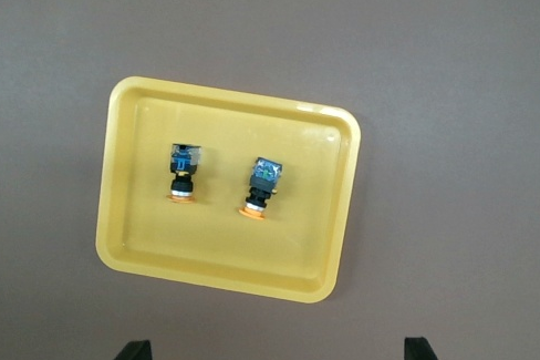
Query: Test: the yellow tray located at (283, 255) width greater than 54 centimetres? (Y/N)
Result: N
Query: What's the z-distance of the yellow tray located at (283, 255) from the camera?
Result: roughly 60.2 centimetres
